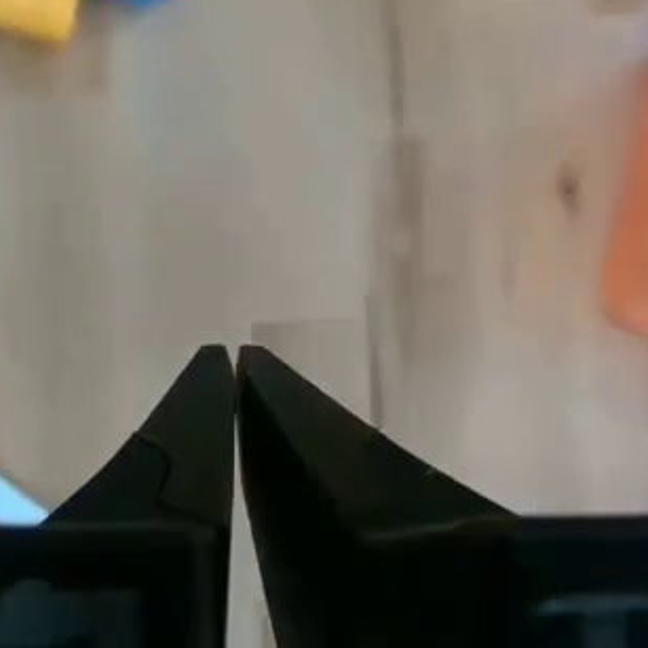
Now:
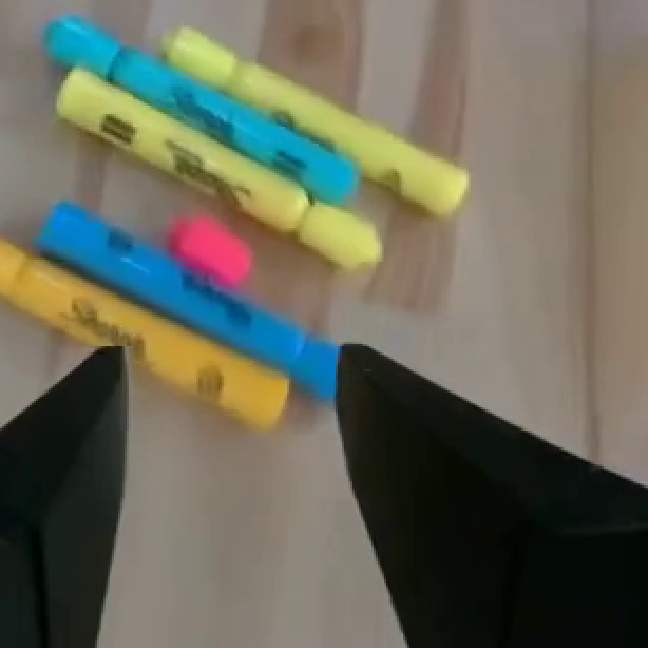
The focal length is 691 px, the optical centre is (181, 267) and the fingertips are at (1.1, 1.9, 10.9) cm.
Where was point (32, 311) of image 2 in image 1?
out of view
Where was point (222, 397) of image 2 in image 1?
[5, 23]
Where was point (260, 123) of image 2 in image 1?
out of view
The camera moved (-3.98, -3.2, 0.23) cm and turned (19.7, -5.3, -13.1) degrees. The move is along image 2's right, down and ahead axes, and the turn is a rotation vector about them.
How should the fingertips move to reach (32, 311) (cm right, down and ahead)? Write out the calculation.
In image 1: out of view, so can't triangulate
Estimated depth ≈ 22.3 cm
Right of the camera = (x - centre x) * depth / focal length = (32 - 181) * 22.3 / 691 = -4.8 cm
Down from the camera = (y - centre y) * depth / focal length = (311 - 267) * 22.3 / 691 = 1.4 cm
Offset = (right, down, depth) - fingertips = (-4.8, 1.4, 22.3) - (1.1, 1.9, 10.9) = (-5.9, -0.5, 11.4) cm
Between the fingers? no
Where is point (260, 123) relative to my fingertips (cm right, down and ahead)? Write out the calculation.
In image 1: out of view, so can't triangulate
Estimated depth ≈ 24.2 cm
Right of the camera = (x - centre x) * depth / focal length = (260 - 181) * 24.2 / 691 = 2.8 cm
Down from the camera = (y - centre y) * depth / focal length = (123 - 267) * 24.2 / 691 = -5.0 cm
Offset = (right, down, depth) - fingertips = (2.8, -5.0, 24.2) - (1.1, 1.9, 10.9) = (1.7, -6.9, 13.3) cm
Between the fingers? no
